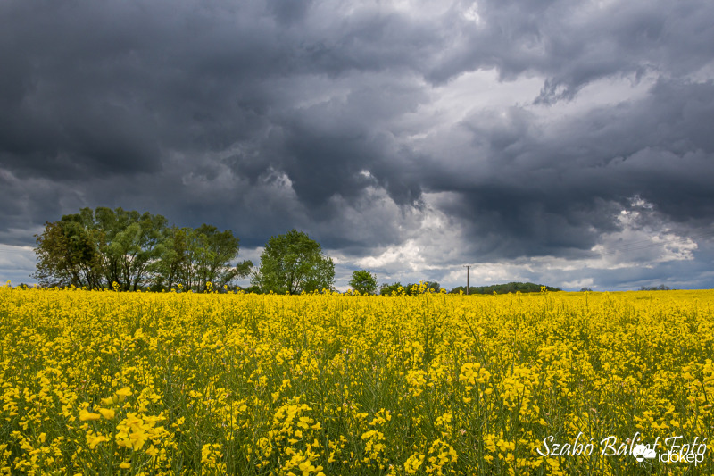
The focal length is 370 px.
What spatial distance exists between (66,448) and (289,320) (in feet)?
19.0

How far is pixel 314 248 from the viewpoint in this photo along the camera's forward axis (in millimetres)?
50438

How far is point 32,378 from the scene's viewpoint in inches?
183

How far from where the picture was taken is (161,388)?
4.98m

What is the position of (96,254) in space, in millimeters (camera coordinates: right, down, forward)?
(-31197, 2033, 43969)

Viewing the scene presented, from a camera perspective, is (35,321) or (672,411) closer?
(672,411)

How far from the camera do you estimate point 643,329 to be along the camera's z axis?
8.68 m

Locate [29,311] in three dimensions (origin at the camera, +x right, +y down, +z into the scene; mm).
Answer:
(-10203, 2283, 11438)

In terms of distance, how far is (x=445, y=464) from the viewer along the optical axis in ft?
10.3

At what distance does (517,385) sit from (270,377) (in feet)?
9.67

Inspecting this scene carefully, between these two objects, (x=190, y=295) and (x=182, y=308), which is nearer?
(x=182, y=308)

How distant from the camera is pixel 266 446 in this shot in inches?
129

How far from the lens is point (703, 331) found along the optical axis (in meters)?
8.53

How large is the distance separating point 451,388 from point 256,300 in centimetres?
1180

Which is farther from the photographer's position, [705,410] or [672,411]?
[672,411]

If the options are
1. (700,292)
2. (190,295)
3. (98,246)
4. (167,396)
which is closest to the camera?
(167,396)

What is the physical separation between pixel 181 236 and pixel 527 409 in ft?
174

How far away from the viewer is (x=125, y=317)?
34.7ft

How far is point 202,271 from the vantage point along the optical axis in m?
50.6

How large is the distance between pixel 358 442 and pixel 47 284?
54.4 m

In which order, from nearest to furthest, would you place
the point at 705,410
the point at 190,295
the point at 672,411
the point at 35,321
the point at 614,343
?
the point at 705,410
the point at 672,411
the point at 614,343
the point at 35,321
the point at 190,295

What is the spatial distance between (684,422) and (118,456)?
18.1 ft

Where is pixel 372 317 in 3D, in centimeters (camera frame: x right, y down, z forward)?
(40, 203, 938)
